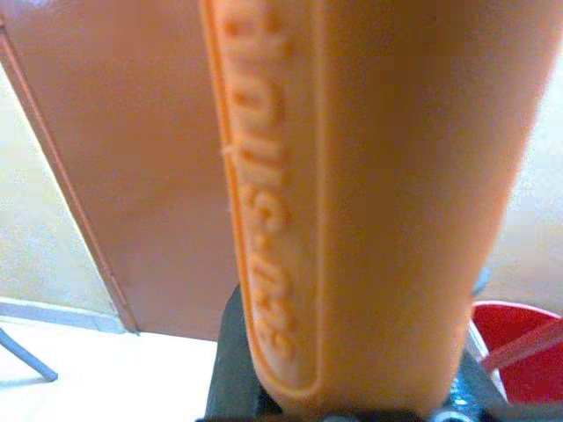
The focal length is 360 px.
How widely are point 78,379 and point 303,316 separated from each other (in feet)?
3.713

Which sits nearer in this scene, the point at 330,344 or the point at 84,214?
the point at 330,344

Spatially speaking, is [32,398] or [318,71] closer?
[318,71]

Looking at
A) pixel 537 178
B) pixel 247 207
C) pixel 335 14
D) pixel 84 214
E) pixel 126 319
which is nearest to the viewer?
pixel 335 14

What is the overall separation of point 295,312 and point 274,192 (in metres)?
0.023

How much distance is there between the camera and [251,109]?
54 millimetres

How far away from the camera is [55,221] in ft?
3.004

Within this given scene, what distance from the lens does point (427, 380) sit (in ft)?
0.211

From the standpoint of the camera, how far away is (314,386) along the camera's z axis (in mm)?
67

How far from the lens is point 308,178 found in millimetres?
53

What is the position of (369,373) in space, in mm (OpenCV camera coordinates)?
(15, 30, 63)

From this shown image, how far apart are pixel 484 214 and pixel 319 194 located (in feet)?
0.084

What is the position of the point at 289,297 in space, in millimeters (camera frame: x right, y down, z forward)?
(1, 16, 64)

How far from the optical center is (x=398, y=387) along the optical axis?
64 millimetres

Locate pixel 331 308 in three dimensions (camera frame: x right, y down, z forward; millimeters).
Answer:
(8, 17, 60)

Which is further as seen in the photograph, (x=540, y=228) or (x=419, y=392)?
(x=540, y=228)

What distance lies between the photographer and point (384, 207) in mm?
52

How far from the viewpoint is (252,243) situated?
6.5 centimetres

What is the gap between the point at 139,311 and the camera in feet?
3.493

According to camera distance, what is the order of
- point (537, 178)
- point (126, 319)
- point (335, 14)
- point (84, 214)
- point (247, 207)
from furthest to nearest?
point (126, 319)
point (84, 214)
point (537, 178)
point (247, 207)
point (335, 14)

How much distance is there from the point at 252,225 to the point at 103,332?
1.208 metres

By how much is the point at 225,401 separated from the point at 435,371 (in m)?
0.040

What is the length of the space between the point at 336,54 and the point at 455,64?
0.015m
